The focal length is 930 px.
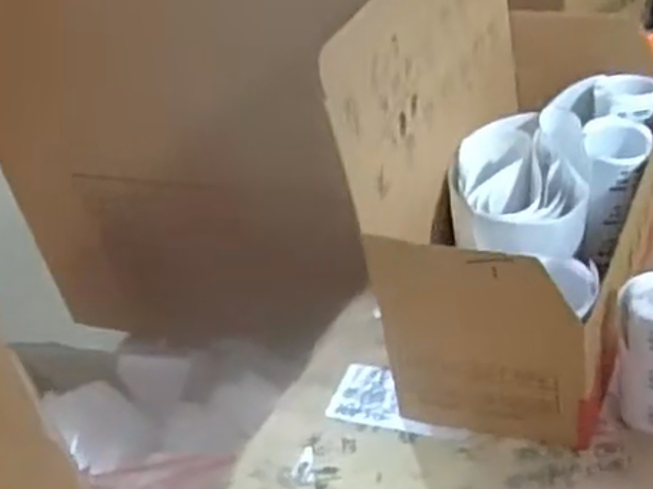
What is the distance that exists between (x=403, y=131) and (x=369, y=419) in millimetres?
198

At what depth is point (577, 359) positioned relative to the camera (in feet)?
1.69

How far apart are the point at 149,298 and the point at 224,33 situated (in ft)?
1.25

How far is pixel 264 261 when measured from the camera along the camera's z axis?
4.360 ft

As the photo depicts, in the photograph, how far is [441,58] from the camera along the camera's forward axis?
1.986ft

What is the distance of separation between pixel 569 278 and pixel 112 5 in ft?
2.77

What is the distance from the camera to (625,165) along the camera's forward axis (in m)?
0.64

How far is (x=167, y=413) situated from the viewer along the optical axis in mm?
1170

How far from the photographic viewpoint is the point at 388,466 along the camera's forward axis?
59.3 centimetres

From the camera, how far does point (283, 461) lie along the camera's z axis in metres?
0.61

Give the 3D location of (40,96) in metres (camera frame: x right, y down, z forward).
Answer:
(-0.348, -0.185, 1.230)

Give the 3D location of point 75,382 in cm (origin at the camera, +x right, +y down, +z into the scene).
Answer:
(-28.3, 16.1, 113.2)

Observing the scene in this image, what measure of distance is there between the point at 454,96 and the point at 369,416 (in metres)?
0.23

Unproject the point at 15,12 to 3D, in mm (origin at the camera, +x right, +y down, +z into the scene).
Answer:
(-363, -278, 1180)

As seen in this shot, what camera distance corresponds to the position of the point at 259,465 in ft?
1.98

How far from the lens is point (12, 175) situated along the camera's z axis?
1262 mm

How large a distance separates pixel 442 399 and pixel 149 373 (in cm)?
63.7

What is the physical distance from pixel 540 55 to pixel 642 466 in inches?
14.31
